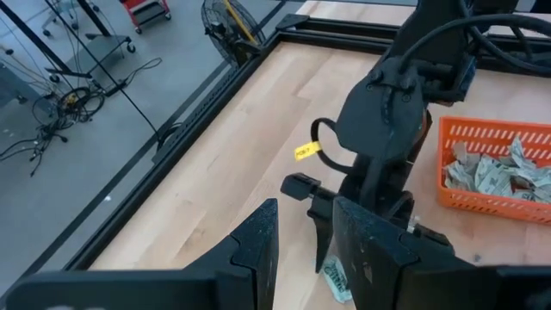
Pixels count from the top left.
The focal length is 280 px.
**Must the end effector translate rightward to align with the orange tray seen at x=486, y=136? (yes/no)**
Yes.

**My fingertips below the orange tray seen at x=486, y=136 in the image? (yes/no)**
Yes.

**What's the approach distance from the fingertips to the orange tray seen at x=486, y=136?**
244 millimeters.

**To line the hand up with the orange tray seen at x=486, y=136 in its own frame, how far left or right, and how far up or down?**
255 millimeters to the right, 39 millimeters down.

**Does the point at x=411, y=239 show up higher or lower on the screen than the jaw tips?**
Lower.

